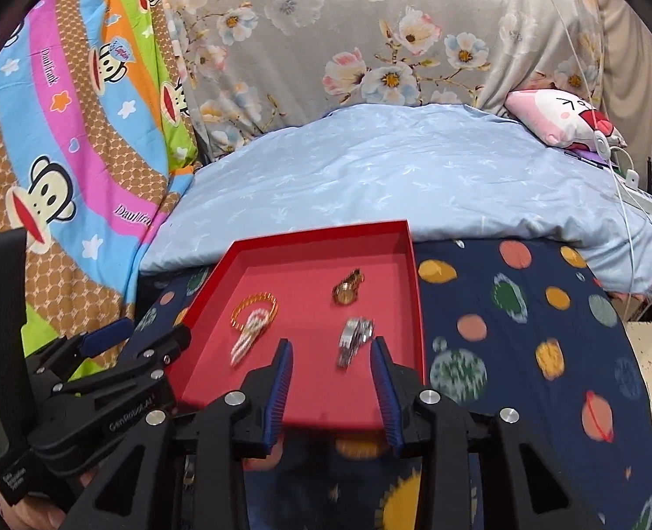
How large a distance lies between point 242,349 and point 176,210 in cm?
52.1

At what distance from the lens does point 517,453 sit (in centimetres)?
4.5

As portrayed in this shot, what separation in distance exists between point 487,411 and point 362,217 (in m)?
0.29

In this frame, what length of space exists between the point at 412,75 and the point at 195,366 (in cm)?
108.4

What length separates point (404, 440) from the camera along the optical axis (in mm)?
62

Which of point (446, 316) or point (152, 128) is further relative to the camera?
point (152, 128)

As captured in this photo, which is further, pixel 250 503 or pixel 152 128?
pixel 152 128

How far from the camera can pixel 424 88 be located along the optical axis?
0.82 meters

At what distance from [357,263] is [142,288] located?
423mm

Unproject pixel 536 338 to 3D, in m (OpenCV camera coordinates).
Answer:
(0.202, 0.068, 0.195)

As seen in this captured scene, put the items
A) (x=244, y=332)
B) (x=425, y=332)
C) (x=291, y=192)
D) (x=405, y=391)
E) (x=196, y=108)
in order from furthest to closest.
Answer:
(x=196, y=108)
(x=291, y=192)
(x=244, y=332)
(x=425, y=332)
(x=405, y=391)

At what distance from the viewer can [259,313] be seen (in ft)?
0.96

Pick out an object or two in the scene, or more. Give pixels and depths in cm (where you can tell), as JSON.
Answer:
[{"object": "pink plush pillow", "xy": [562, 117]}, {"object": "planet-print navy sheet", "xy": [526, 328], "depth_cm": 20.8}]

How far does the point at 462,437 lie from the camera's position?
5.5cm

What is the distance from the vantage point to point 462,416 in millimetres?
63

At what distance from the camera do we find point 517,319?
0.22 m

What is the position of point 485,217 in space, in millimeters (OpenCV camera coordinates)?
(209, -65, 311)

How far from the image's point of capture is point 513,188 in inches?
14.26
